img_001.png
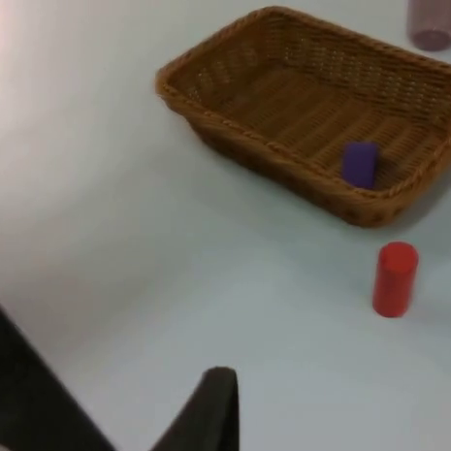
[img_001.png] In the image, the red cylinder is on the right.
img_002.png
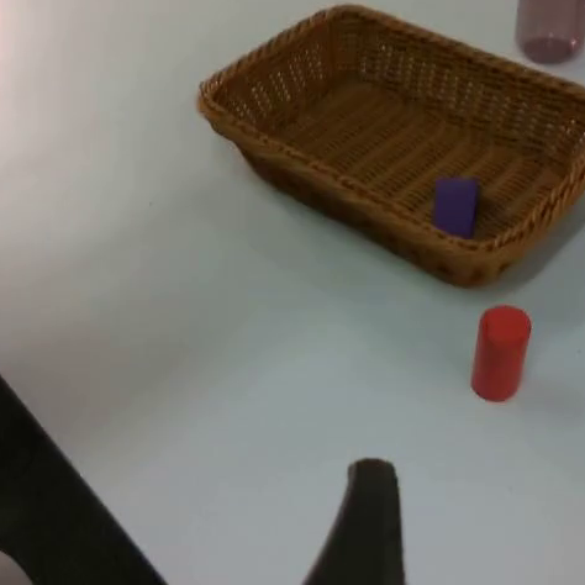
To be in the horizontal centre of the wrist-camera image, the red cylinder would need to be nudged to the left.
